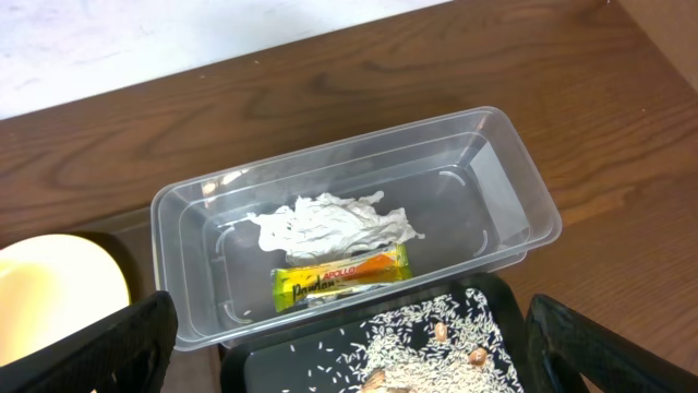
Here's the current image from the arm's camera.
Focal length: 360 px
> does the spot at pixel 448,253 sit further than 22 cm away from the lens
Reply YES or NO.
YES
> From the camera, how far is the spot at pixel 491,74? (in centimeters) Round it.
roughly 47 cm
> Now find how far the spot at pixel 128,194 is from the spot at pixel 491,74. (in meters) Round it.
roughly 0.48 m
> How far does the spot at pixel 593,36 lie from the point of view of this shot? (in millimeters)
roughly 502 mm
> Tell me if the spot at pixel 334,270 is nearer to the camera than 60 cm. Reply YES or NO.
YES
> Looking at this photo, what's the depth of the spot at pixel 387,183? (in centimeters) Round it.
roughly 40 cm
